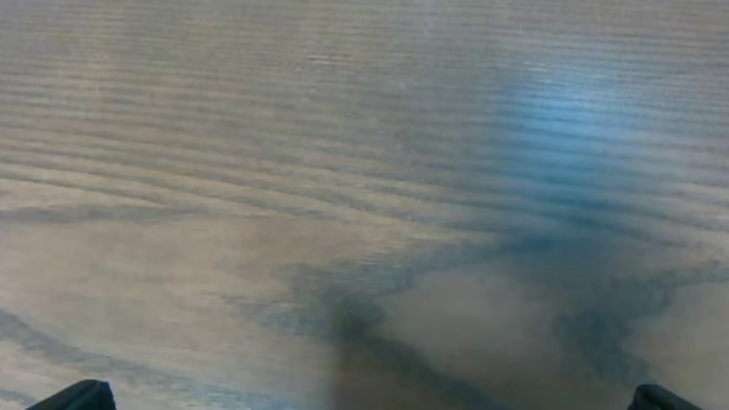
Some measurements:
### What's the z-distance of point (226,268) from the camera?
219 mm

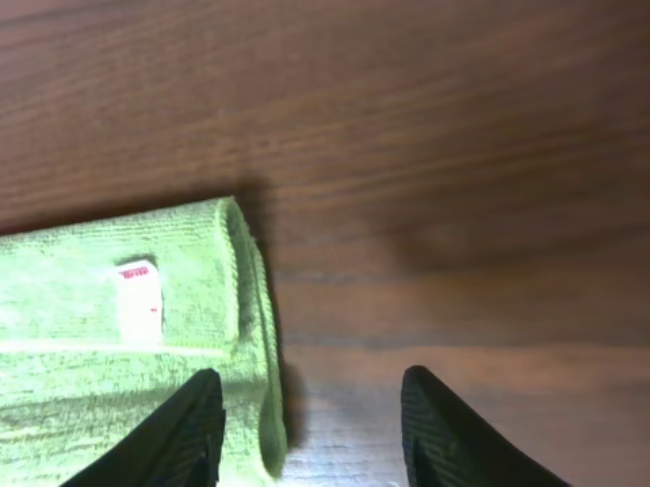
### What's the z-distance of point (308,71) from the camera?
185 mm

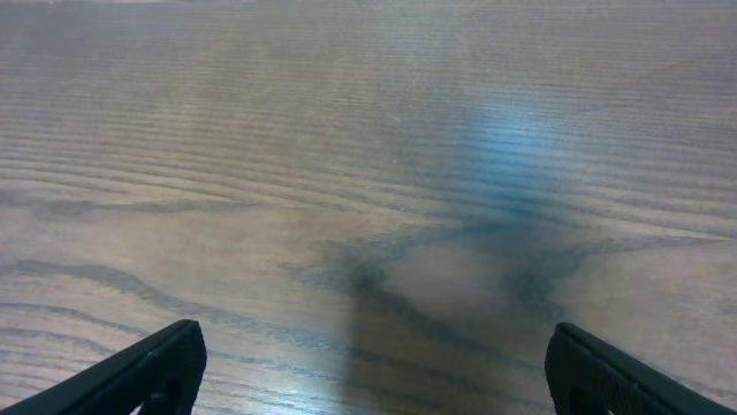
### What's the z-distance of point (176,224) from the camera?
233 mm

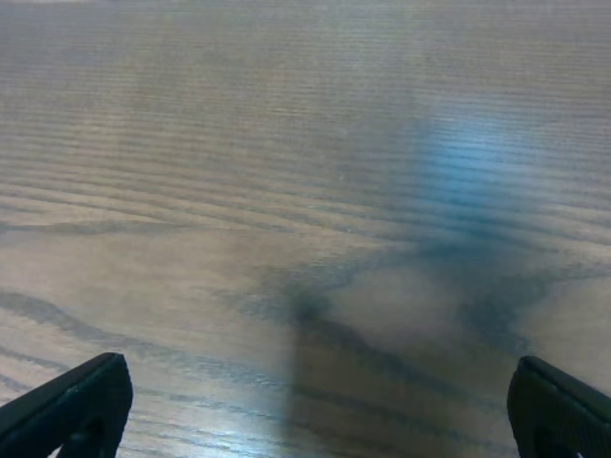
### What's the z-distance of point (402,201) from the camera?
220 mm

